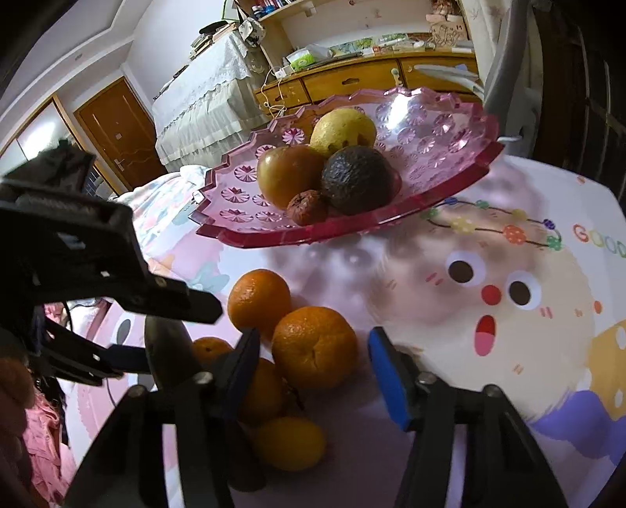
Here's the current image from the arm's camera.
Estimate the camera's range to the spot at pixel (254, 241).
Answer: 4.6 inches
From this vantage point, how far off is the spot at pixel (291, 190)?
Answer: 7.7 inches
Which is the more distant of the spot at pixel (231, 253) and the spot at pixel (511, 264)?
Answer: the spot at pixel (231, 253)
How far apart are the spot at pixel (511, 264) and the spot at pixel (254, 241) in real space, point to point?
Answer: 6.6 inches
